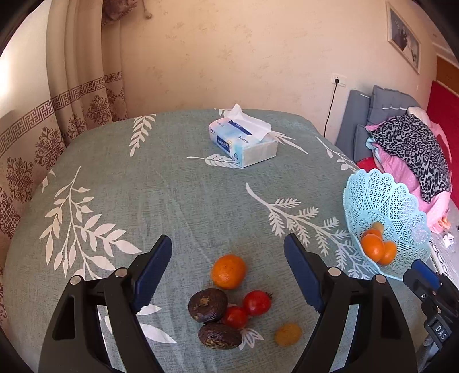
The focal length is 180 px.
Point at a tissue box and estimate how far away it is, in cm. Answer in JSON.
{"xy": [228, 135], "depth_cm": 33.0}
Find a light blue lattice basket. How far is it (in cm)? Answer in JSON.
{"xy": [372, 196], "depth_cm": 25.8}
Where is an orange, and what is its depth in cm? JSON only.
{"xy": [228, 271], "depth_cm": 16.0}
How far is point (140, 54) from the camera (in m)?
0.69
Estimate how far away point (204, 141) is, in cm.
39.1
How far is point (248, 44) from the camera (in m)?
0.79
